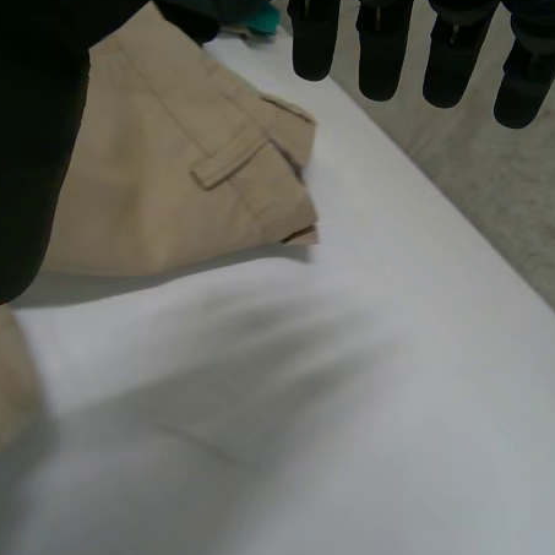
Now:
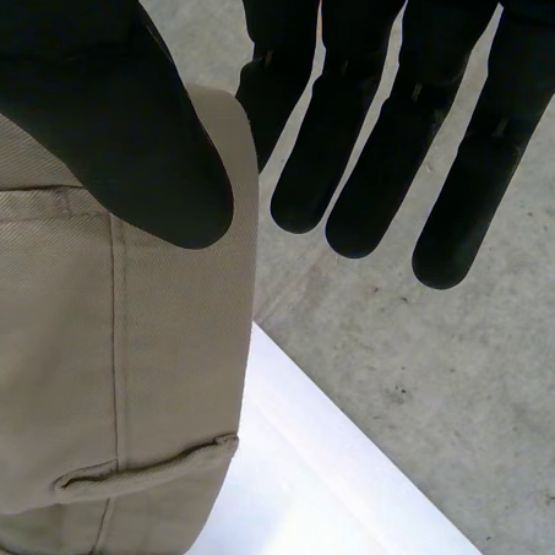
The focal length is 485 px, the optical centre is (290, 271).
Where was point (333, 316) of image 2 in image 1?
[493, 145]
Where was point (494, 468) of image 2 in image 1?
out of view
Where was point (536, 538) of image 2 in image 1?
out of view
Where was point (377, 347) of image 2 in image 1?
[542, 178]
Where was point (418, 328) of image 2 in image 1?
out of view
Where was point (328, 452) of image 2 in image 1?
[474, 278]
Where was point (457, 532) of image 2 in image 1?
out of view
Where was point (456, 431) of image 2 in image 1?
out of view
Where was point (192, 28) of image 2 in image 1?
out of view
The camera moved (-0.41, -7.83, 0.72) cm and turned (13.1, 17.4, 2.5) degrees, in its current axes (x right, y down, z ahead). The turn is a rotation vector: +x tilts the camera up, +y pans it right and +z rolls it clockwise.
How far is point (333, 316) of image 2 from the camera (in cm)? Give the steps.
Match in image 1: (493, 145)
Lens distortion: small
Without the rotation = (493, 145) rotated by (-13.1, -17.4, -2.5) degrees = (328, 259)
Disparity in y = 259 - 316 = -57 px
Pixels from centre = 259 - 271 = -12 px
Depth = (focal length × move down - pixels from centre × move ahead) / disparity = (485 × (-7.83) - (-12) × 0.72) / (-57) = (-3797.55 - (-8.64)) / (-57) = -3788.91 / (-57) = 66.5 cm
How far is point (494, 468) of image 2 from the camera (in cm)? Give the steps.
Match in image 1: out of view, so can't triangulate
Depth ≈ 57.6 cm
